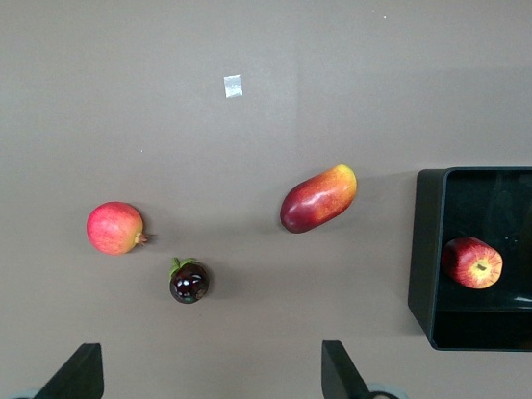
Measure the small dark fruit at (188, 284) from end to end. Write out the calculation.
Real span ≈ 6.5 cm
Edges: (188, 303), (190, 259)
Span in the image = √((190 − 188)² + (303 − 259)²) = 44 px
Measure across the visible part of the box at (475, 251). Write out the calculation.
Real span ≈ 25.3 cm
Edges: (475, 167), (475, 349)
Span in the image = 349 − 167 = 182 px
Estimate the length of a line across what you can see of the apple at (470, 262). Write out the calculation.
Real span ≈ 6.4 cm
Edges: (460, 284), (481, 242)
Span in the image = √((481 − 460)² + (284 − 242)²) = 47 px
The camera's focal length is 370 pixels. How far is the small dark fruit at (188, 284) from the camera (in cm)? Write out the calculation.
Distance = focal length × real span / span in the image = 370 × 6.5 / 44 = 54.7 cm
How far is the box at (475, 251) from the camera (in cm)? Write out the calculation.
Distance = focal length × real span / span in the image = 370 × 25.3 / 182 = 51.4 cm
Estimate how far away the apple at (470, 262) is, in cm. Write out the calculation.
Distance = focal length × real span / span in the image = 370 × 6.4 / 47 = 50.4 cm
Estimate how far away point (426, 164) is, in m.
0.540
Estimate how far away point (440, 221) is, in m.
0.464
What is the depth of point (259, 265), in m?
0.579
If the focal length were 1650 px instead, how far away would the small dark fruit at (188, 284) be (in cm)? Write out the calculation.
Distance = focal length × real span / span in the image = 1650 × 6.5 / 44 = 243.8 cm
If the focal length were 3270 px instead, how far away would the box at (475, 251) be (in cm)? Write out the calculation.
Distance = focal length × real span / span in the image = 3270 × 25.3 / 182 = 454.6 cm
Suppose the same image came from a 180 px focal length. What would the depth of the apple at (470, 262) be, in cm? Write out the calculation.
Distance = focal length × real span / span in the image = 180 × 6.4 / 47 = 24.5 cm
